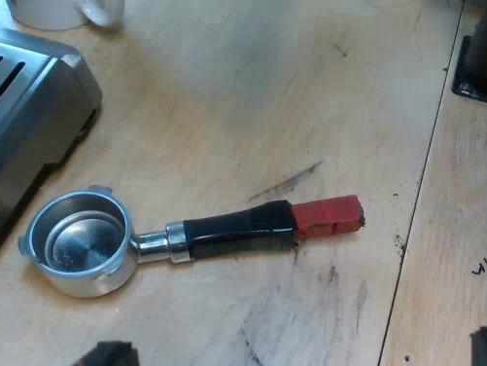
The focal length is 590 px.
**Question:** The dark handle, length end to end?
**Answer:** about 6.9 cm

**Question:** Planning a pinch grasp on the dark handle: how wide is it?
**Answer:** about 2.5 cm

